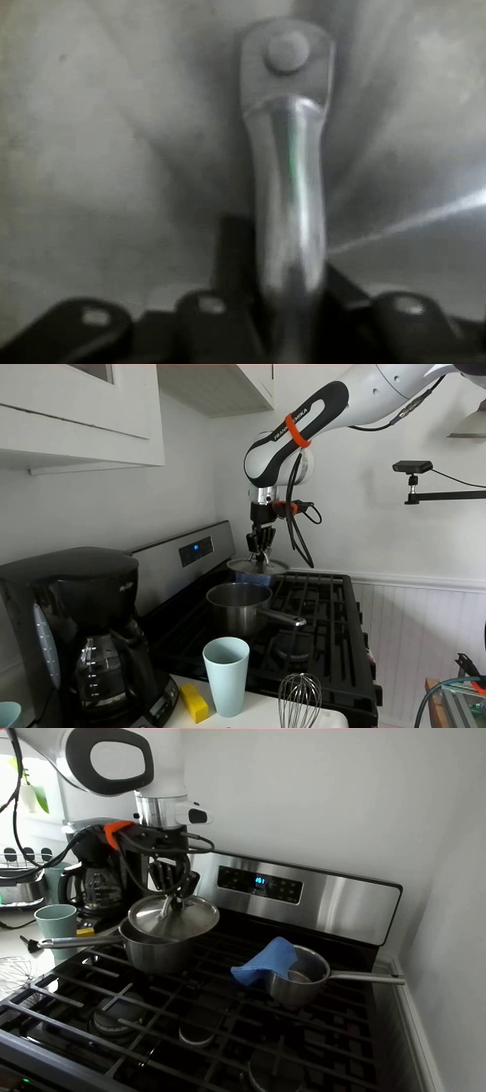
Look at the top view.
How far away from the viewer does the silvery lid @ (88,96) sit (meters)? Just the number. 0.184
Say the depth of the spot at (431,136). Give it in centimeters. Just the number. 18.4
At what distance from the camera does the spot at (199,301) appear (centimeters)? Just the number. 13.1
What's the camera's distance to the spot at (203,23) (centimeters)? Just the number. 18.0
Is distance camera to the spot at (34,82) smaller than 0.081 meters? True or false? false
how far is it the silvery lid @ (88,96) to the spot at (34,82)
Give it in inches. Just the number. 0.6
